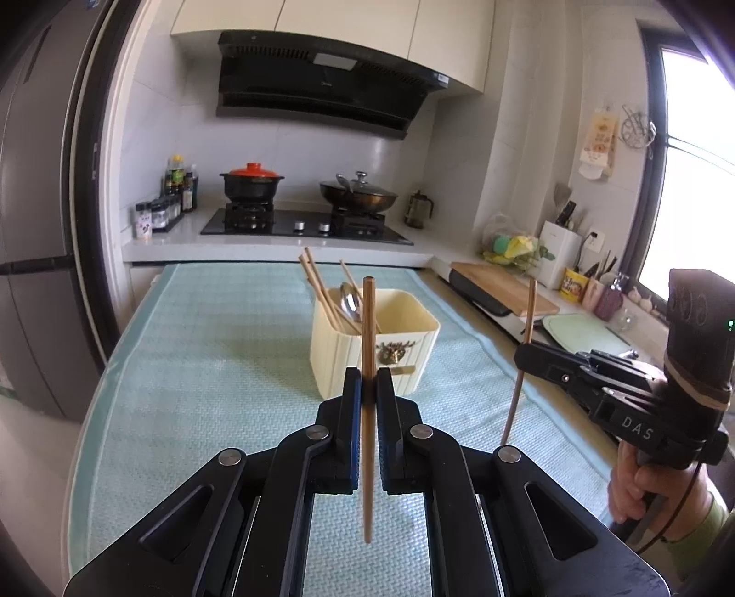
The camera is separated from point 321,167 by 123.4 centimetres.
In this image, the depth of point 296,480 is roughly 6.1 centimetres.
The estimated depth of point 173,297 from the camera is 54.3 centimetres.
As for point 430,344 and point 189,335, the farther away is point 189,335.
From the lens, point 431,224 is about 135.1 centimetres away.
Seen from the camera, point 528,110 lies at a depth of 87.5 centimetres.
Straight-line distance, point 173,297 to point 430,344: 55.6 centimetres.
